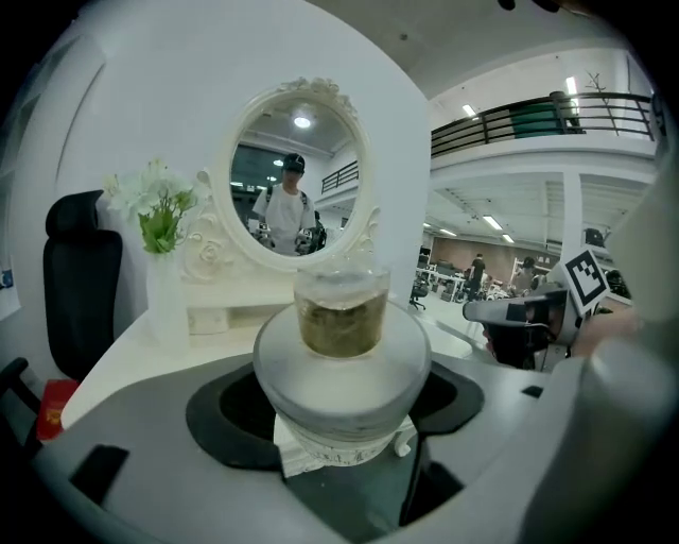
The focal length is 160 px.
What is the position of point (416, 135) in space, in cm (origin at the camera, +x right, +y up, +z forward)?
(40.9, 73.2, 65.6)

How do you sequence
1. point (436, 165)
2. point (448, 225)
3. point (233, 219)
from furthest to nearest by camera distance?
point (448, 225) → point (436, 165) → point (233, 219)

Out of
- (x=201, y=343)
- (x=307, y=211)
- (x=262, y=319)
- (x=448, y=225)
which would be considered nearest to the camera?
(x=201, y=343)

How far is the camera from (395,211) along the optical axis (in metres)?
0.68

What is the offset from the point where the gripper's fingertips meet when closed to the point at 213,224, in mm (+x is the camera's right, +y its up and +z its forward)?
(-354, 183, 253)

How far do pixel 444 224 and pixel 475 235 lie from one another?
1.38 meters

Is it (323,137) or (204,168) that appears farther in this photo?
(323,137)

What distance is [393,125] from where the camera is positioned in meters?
0.57

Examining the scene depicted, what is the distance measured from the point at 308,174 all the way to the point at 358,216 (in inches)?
9.07

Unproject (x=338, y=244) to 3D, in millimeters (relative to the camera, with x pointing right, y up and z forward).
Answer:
(-4, 94, 554)

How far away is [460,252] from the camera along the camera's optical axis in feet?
16.68

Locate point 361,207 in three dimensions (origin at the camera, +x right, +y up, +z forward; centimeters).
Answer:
(7.9, 24.1, 57.4)

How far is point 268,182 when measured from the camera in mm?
443

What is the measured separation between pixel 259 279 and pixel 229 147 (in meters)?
0.41

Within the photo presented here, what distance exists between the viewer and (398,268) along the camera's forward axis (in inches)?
30.06

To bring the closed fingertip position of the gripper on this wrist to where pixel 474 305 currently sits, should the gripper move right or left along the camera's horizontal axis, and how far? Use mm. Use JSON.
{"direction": "right", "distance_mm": 158}

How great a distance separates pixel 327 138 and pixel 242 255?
0.50m

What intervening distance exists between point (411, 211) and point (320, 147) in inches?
20.26

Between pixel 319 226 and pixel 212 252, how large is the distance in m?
0.35

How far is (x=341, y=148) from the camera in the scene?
0.51 meters

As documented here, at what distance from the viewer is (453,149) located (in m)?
2.17

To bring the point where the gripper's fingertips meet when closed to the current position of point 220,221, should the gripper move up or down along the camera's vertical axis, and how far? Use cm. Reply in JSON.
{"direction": "up", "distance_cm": 19.1}

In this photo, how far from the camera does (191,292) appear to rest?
1.048ft

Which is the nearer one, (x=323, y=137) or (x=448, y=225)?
(x=323, y=137)

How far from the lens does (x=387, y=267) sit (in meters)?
0.72

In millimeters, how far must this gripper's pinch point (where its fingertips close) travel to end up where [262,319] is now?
422
